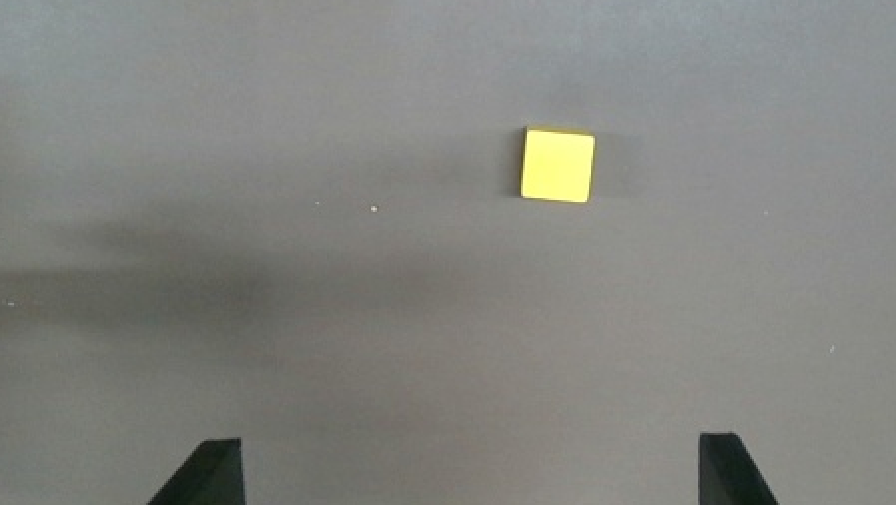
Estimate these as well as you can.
Prompt: For this image, determine the depth of the small bright yellow cube-like block at [555, 154].
(A) 56 centimeters
(B) 84 centimeters
Response: A

Prompt: Is the small bright yellow cube-like block at [555, 154] more than 2.7 centimeters wide, edge to edge?
(A) Yes
(B) No
Response: A

